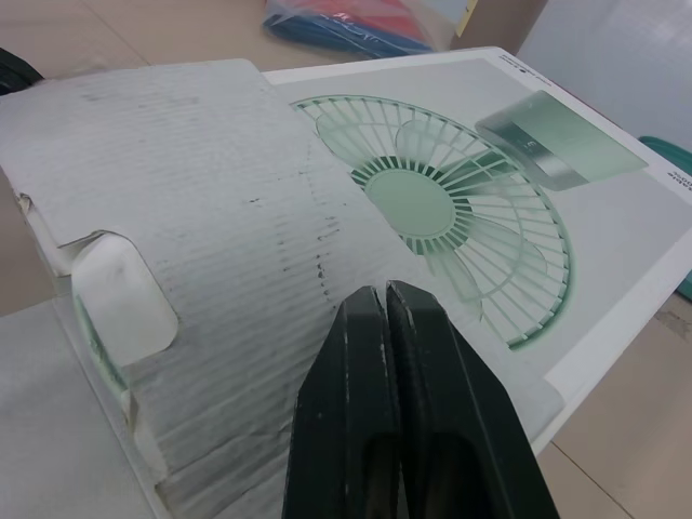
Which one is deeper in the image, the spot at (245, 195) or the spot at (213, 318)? The spot at (245, 195).
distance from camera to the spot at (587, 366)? 4.6 in.
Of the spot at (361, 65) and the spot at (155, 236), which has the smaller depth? The spot at (155, 236).
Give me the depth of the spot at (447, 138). 6.6 in.
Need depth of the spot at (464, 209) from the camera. 5.7 in.
